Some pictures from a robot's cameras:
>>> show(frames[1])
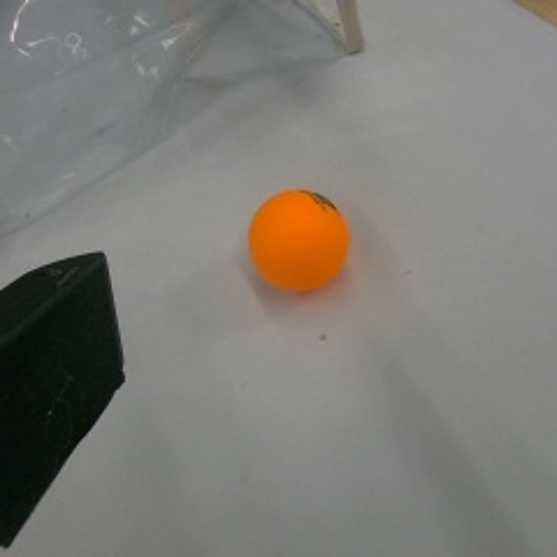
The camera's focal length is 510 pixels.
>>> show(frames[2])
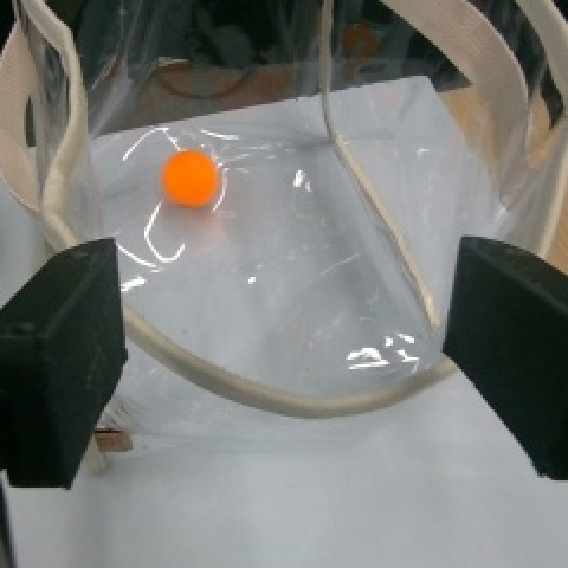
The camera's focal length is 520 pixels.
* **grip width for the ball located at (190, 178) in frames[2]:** 4 centimeters
